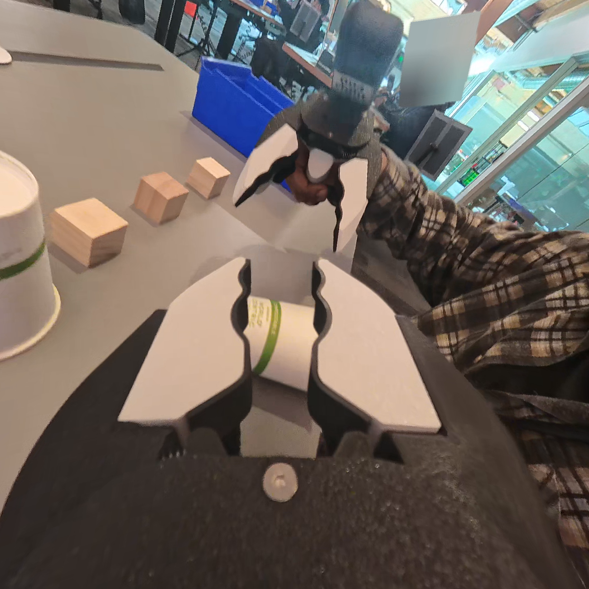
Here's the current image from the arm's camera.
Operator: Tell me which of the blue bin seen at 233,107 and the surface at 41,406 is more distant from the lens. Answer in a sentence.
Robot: As for the blue bin seen at 233,107 and the surface at 41,406, the farther away is the blue bin seen at 233,107.
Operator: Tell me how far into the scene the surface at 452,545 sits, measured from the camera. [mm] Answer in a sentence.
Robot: The camera is separated from the surface at 452,545 by 45 mm.
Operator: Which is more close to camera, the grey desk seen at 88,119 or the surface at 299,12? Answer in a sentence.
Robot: Of the grey desk seen at 88,119 and the surface at 299,12, the one in front from the camera's view is the grey desk seen at 88,119.
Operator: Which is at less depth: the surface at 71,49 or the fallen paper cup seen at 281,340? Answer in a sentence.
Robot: Out of the surface at 71,49 and the fallen paper cup seen at 281,340, closest to the camera is the fallen paper cup seen at 281,340.
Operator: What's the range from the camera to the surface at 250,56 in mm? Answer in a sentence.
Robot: The estimated depth of the surface at 250,56 from the camera is 4094 mm.
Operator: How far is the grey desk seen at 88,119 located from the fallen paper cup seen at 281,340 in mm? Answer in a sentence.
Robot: The estimated distance from the fallen paper cup seen at 281,340 to the grey desk seen at 88,119 is 420 mm.
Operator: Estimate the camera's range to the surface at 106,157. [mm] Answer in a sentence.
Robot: The surface at 106,157 lies at roughly 354 mm from the camera.
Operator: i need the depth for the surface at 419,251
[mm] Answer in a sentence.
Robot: The distance from the camera to the surface at 419,251 is 453 mm.
